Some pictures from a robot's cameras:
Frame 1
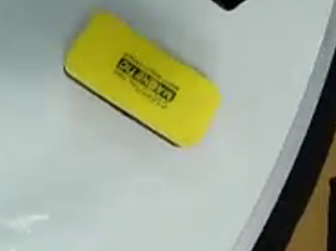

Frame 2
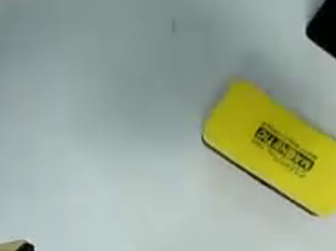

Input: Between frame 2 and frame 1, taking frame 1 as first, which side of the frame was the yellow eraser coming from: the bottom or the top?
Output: the top
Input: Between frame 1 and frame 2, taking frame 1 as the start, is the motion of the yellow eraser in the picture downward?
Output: yes
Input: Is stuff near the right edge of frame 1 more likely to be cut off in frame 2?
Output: yes
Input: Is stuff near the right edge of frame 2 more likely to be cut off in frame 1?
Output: no
